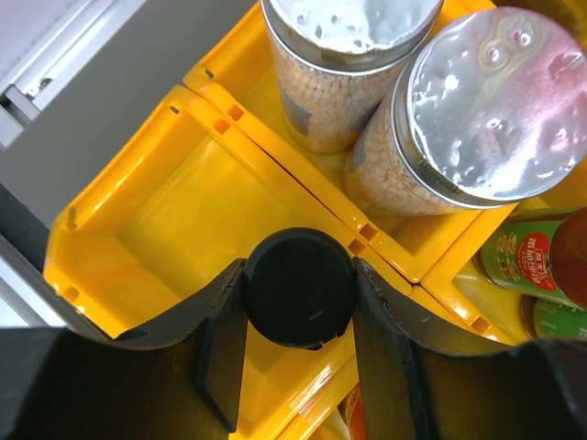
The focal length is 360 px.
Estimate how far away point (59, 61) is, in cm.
28.2
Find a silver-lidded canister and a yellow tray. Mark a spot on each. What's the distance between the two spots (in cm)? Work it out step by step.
Silver-lidded canister: pixel (480, 128), depth ≈ 10.1 cm
Yellow tray: pixel (241, 89), depth ≈ 23.8 cm
Gap in the image plane ≈ 10.8 cm
Depth gap = 23.8 − 10.1 = 13.7 cm
Distance = √(gap in the image plane² + depth gap²) = √(10.8² + 13.7²) = 17.4 cm
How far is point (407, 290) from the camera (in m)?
0.175
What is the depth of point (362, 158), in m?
0.171
